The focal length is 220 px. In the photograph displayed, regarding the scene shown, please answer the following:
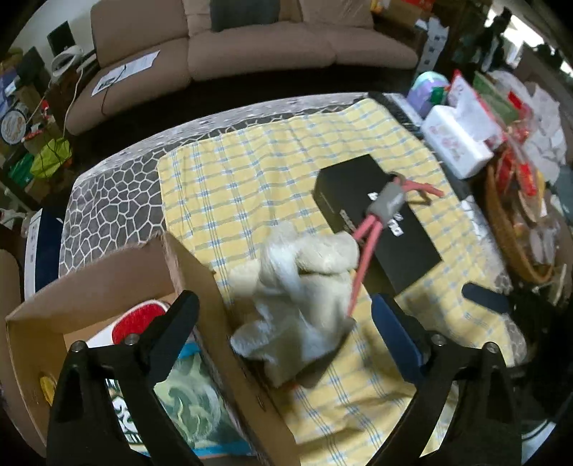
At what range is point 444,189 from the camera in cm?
36.0

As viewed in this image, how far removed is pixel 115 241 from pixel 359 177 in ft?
1.272

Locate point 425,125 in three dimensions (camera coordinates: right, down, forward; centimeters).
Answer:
(33.3, -25.2, 40.4)

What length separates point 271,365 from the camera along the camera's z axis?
0.651ft

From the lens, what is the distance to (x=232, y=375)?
133 mm

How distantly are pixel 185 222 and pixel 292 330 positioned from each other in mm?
217

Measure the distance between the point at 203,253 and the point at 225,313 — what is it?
3.60 inches

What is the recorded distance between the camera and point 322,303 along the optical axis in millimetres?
176

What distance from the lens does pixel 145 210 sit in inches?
12.41

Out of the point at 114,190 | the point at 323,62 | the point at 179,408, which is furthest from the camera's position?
the point at 323,62

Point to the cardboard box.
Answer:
(214, 305)

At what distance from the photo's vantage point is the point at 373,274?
24.5 centimetres

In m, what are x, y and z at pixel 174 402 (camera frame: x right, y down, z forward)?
(-0.119, 0.183, 0.163)

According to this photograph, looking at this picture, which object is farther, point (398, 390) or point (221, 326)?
point (398, 390)

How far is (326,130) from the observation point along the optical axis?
1.306 feet

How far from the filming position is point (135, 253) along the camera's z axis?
15.1 cm

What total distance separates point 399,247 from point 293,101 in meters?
0.398

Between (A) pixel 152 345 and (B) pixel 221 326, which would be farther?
(B) pixel 221 326
